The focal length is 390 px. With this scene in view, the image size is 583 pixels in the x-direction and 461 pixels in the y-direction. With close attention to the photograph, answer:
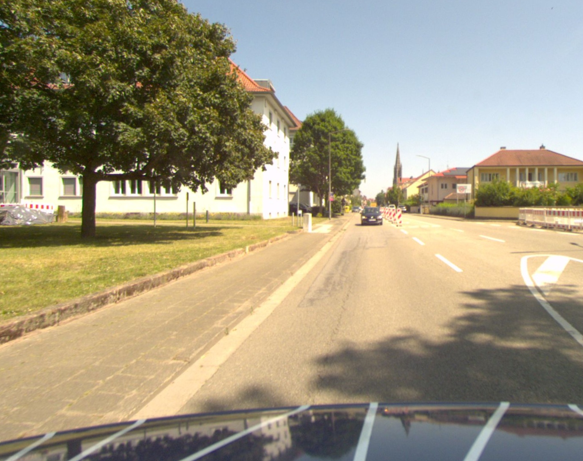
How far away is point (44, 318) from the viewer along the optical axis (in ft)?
17.8

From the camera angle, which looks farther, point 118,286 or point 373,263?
point 373,263

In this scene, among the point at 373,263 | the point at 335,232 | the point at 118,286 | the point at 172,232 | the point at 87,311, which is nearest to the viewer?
the point at 87,311

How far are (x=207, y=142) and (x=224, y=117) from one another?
1777mm

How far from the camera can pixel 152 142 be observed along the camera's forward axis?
11.8m

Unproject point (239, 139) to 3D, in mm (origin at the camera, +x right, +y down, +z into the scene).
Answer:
(-1735, -3369, 14870)

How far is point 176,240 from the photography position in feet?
53.9

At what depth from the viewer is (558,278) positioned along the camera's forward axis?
23.4 feet

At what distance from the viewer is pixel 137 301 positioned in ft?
22.3

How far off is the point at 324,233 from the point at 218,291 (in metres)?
13.9

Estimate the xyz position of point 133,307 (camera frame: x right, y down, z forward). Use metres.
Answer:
(-2.31, 1.17, 6.72)

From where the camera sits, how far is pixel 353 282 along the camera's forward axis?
8378 millimetres

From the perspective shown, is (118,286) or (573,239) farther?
(573,239)

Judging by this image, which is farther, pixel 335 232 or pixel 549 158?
pixel 549 158

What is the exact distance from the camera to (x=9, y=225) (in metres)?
23.6

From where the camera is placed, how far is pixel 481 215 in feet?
108

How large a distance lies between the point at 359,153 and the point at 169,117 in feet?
117

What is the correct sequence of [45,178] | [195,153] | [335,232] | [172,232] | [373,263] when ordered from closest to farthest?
[373,263] < [195,153] < [172,232] < [335,232] < [45,178]

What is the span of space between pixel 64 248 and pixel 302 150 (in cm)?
3517

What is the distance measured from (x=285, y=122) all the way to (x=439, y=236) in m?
26.8

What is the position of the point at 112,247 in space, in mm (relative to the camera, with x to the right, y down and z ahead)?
(-5829, 503, 14971)

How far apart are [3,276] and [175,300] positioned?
348cm

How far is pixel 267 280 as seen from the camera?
343 inches
